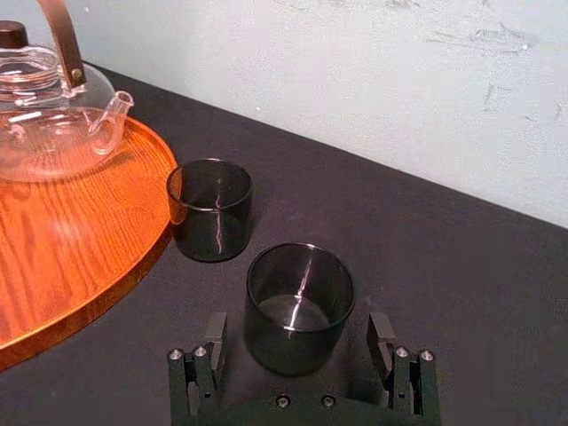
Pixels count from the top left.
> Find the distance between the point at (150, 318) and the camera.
24.1 centimeters.
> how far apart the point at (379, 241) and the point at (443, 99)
16.9 centimeters.
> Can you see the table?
Yep.
